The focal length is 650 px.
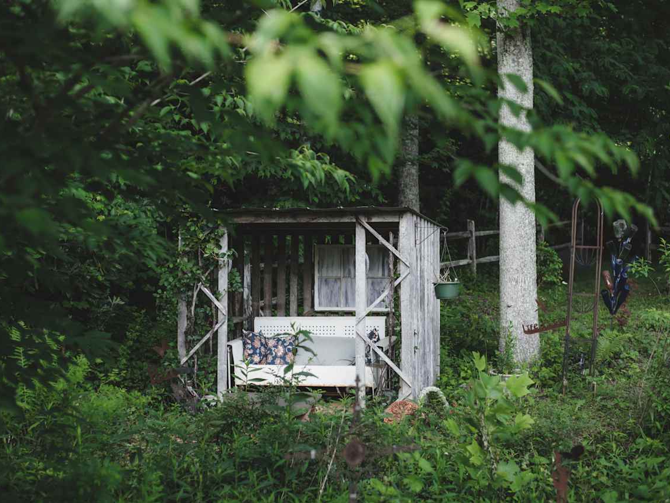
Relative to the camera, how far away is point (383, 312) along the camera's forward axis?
947cm

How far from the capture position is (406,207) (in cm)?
692

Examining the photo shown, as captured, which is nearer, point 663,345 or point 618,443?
point 618,443

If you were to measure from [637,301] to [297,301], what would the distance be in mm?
7195

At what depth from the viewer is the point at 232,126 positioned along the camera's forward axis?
2.08 meters

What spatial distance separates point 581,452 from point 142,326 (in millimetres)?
7710

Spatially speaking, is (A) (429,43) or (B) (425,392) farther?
(B) (425,392)

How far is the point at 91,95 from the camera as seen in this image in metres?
2.83

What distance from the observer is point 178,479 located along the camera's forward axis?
4091mm

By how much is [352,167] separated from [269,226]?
366cm

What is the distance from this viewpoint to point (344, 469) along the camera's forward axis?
404 cm

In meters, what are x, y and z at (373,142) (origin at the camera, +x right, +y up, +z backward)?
(0.10, 0.28, -1.65)

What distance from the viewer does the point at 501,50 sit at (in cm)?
819

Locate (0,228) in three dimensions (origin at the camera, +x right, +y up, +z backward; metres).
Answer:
(-0.94, 0.06, -1.82)

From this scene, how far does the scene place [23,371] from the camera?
239cm

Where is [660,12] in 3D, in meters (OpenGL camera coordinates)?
(8.13, 5.98, -16.23)

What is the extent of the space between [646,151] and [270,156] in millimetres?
14545

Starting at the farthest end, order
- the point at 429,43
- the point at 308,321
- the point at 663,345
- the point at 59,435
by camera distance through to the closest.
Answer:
the point at 308,321
the point at 663,345
the point at 59,435
the point at 429,43

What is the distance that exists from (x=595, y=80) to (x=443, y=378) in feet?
28.5

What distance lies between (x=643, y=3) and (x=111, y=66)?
1709 centimetres

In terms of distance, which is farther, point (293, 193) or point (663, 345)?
point (293, 193)

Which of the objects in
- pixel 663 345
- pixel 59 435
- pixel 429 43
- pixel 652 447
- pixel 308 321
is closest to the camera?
pixel 429 43

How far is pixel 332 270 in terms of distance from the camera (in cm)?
959
